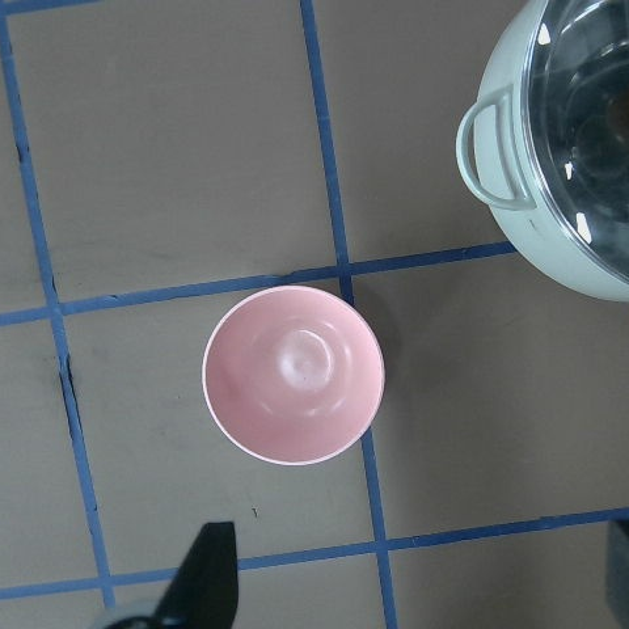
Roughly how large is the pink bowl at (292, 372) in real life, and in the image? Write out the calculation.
Actual size ≈ 13.4 cm
Opposite edges: (202, 375), (383, 375)
Size in pixels = 383 - 202 = 181 px
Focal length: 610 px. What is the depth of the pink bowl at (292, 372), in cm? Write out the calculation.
Depth = focal length * actual size / size in pixels = 610 * 13.4 / 181 = 45.2 cm
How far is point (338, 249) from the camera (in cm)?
49.2
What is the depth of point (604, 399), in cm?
50.4
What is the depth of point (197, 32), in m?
0.474
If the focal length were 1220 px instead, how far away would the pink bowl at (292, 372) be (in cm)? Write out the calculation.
Depth = focal length * actual size / size in pixels = 1220 * 13.4 / 181 = 90.3 cm
